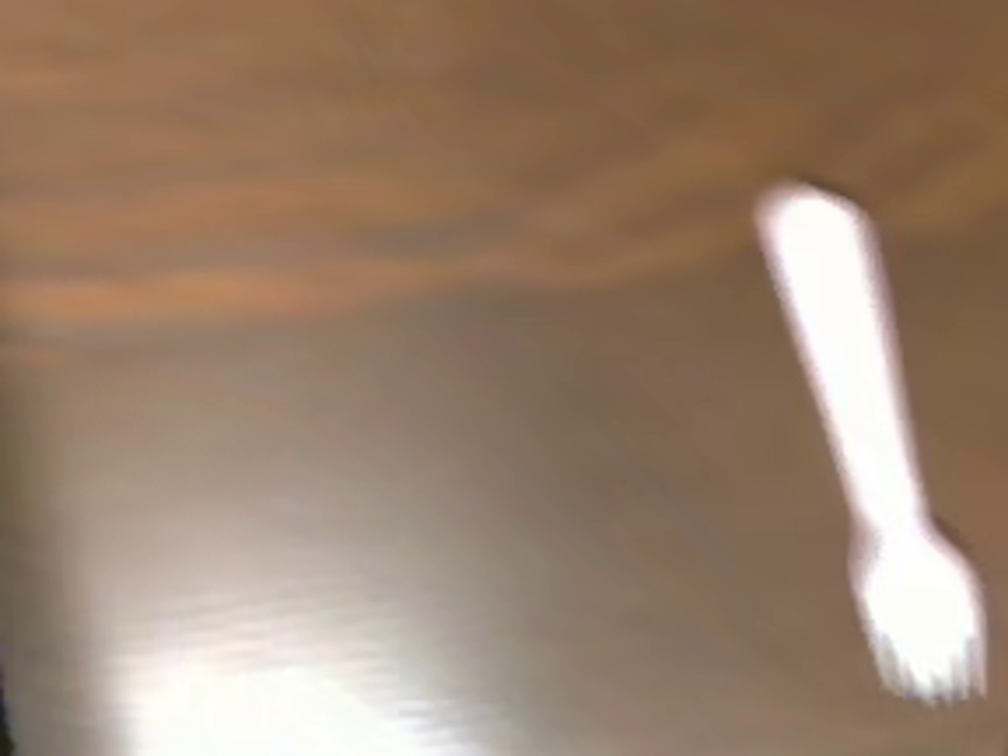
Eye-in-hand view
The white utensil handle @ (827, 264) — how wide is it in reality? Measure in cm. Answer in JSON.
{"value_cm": 2.9}

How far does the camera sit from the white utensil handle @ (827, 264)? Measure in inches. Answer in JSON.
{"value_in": 13.6}

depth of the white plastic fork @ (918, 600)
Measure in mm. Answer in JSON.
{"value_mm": 347}

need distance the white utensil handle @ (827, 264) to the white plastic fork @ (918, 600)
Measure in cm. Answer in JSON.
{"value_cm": 10.7}

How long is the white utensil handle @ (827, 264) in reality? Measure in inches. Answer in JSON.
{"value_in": 4.3}

